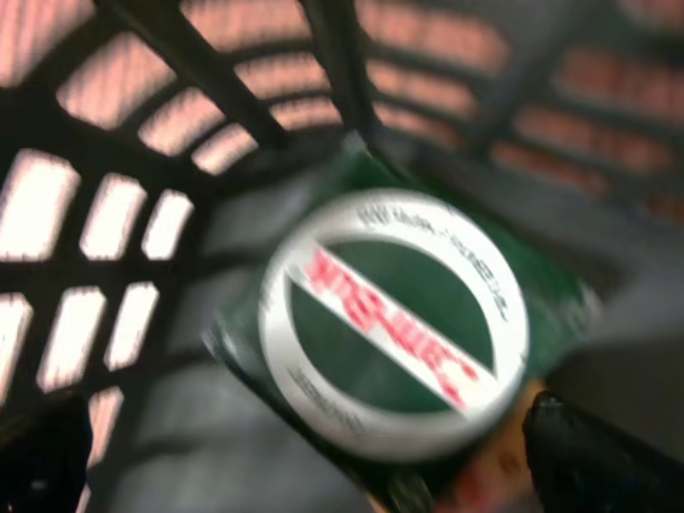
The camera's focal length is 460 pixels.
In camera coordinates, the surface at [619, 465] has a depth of 71 millimetres.
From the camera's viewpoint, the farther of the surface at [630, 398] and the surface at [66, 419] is the surface at [630, 398].
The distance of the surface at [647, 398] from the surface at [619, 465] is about 98 millimetres.
